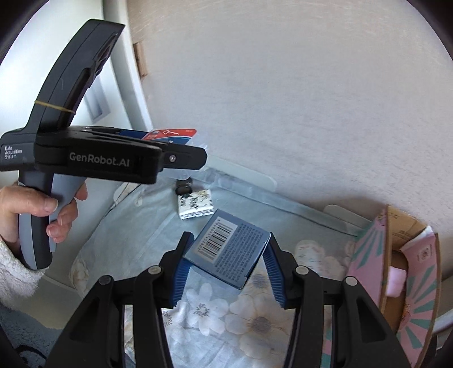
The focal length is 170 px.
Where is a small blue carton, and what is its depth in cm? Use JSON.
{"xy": [229, 251], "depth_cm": 9.0}
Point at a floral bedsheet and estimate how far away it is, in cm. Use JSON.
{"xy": [249, 316], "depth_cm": 18.3}
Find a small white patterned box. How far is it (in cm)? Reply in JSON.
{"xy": [195, 205], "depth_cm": 29.2}
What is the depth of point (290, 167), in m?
0.256
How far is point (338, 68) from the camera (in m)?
0.120
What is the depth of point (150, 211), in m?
0.302
